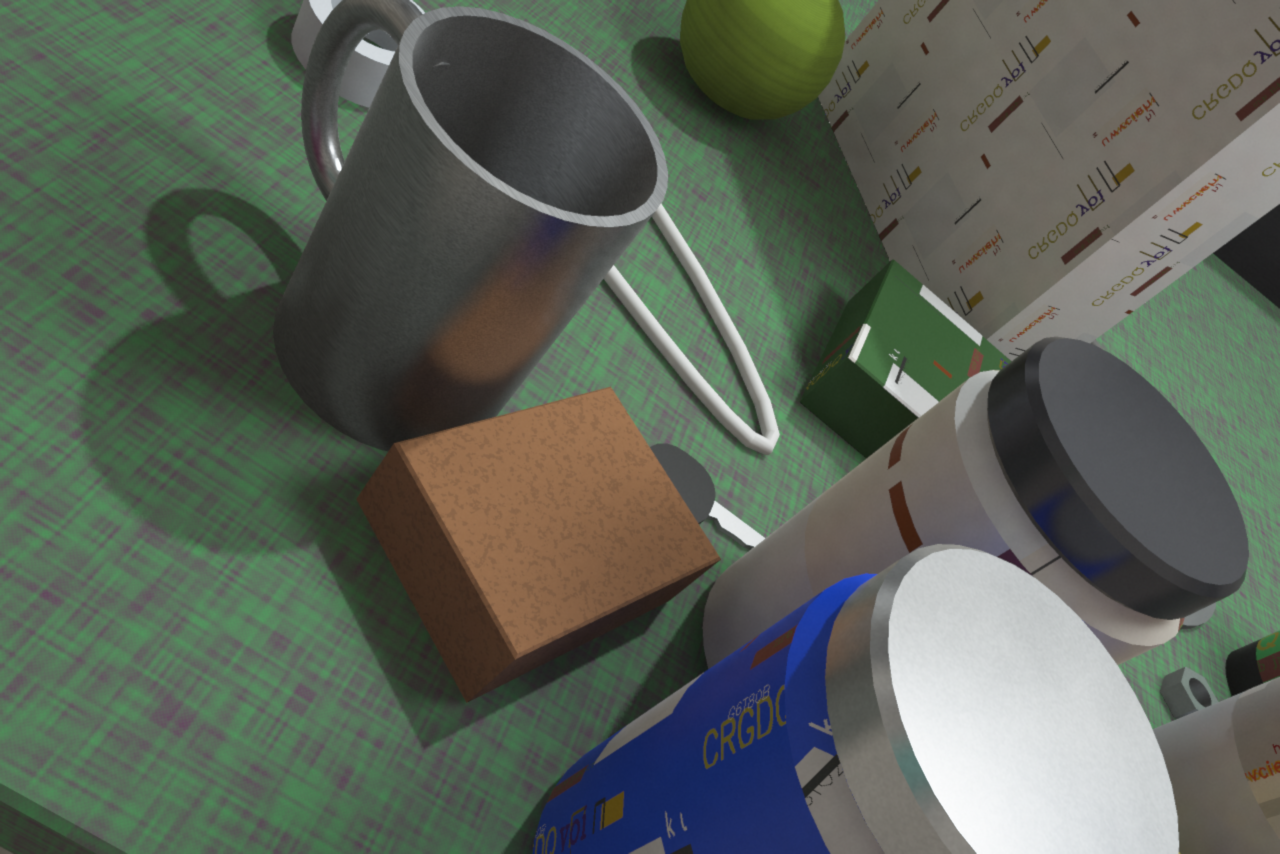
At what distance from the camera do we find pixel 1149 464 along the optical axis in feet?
0.745

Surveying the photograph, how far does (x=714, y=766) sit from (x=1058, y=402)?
108mm

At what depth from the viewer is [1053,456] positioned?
210mm

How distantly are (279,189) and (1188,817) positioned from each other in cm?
36.5

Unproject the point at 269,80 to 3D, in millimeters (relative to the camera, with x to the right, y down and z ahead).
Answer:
(-121, -114, 336)

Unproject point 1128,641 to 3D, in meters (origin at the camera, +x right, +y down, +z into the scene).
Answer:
(0.105, 0.046, 0.220)

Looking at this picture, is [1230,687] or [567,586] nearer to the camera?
[567,586]

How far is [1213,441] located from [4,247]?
59.3 cm

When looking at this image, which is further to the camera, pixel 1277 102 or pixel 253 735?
pixel 1277 102

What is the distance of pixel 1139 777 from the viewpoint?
176 mm

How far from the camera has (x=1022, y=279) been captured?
433 mm

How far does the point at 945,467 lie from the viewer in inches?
9.03

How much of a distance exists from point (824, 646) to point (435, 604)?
0.109 metres

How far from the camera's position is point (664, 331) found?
1.195 feet

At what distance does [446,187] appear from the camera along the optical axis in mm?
216

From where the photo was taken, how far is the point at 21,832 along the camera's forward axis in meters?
0.199

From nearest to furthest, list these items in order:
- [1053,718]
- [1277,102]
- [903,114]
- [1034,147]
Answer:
[1053,718] < [1277,102] < [1034,147] < [903,114]
